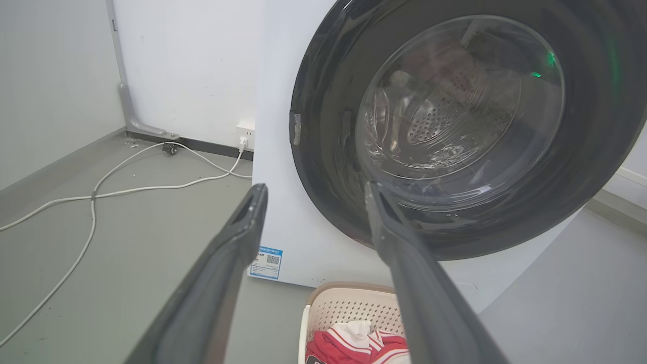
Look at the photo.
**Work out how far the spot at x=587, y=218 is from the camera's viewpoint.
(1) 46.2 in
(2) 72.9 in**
1

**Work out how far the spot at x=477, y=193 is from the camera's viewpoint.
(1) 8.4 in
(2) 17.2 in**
2

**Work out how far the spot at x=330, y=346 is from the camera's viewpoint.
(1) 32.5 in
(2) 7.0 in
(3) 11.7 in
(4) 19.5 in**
4

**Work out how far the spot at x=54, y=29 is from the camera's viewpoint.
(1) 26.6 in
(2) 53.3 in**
1

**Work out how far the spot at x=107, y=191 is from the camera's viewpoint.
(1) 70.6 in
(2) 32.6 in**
2

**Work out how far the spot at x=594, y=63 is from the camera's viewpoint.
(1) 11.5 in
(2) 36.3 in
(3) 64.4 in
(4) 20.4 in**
1

